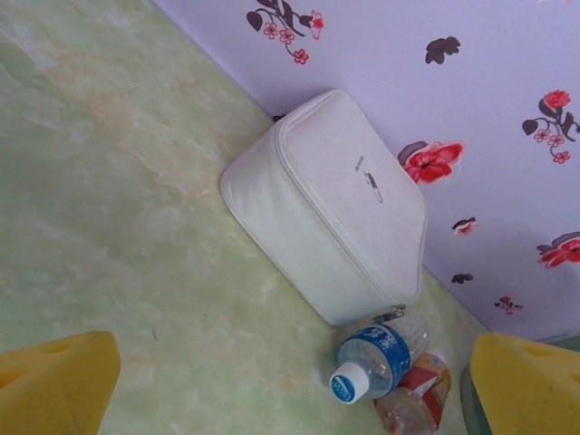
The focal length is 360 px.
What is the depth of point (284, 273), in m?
0.37
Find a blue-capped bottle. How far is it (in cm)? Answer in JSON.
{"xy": [375, 357], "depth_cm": 33.8}
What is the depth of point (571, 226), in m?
0.60
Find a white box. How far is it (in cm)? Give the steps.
Location: (319, 190)
Edges: (271, 127), (402, 304)
Apparent size = √((402 − 271)² + (304 − 127)²) = 220 px
True size ≈ 21.0 cm
Distance = focal length × true size / apparent size = 360 × 21.0 / 220 = 34.4 cm
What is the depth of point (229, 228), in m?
0.35
